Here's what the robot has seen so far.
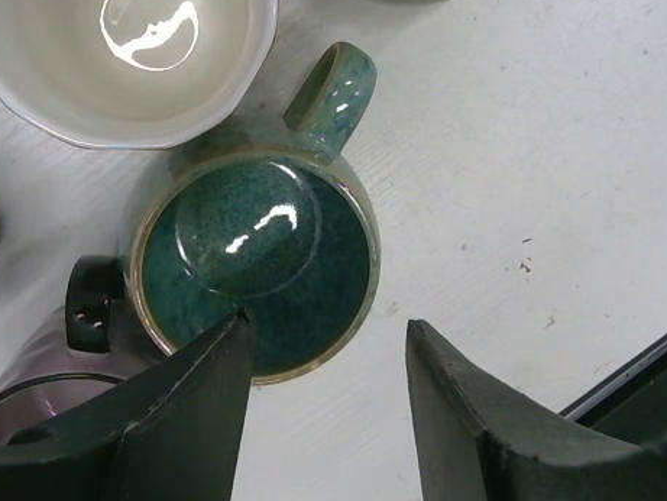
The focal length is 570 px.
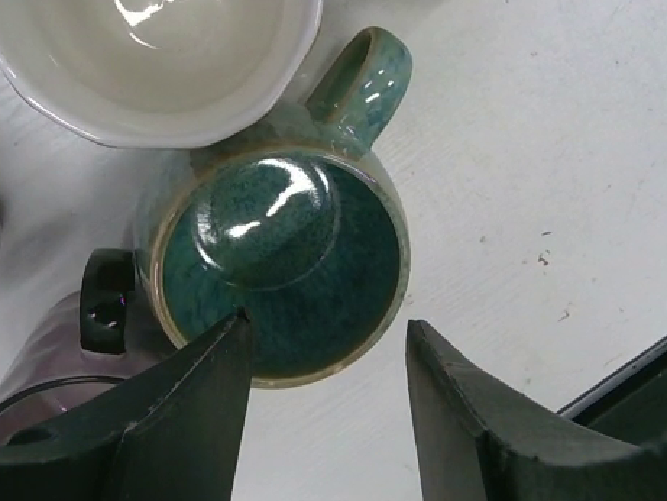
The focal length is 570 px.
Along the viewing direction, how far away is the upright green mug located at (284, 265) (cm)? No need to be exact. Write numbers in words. Twenty-eight centimetres
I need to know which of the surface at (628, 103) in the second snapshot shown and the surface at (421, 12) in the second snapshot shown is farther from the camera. The surface at (628, 103) in the second snapshot shown
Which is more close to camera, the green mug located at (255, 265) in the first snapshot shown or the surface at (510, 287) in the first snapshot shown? The green mug located at (255, 265) in the first snapshot shown
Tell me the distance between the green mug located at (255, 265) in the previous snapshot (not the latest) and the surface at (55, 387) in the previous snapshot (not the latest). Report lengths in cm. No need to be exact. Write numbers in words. Eleven centimetres
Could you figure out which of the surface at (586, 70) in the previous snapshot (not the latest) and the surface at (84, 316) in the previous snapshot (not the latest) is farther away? The surface at (586, 70) in the previous snapshot (not the latest)
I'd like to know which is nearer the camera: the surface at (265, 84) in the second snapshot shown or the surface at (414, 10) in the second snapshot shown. The surface at (265, 84) in the second snapshot shown
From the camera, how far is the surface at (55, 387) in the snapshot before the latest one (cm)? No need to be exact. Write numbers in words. Twenty centimetres
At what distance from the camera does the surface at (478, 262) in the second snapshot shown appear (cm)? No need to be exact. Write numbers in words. Thirty-one centimetres
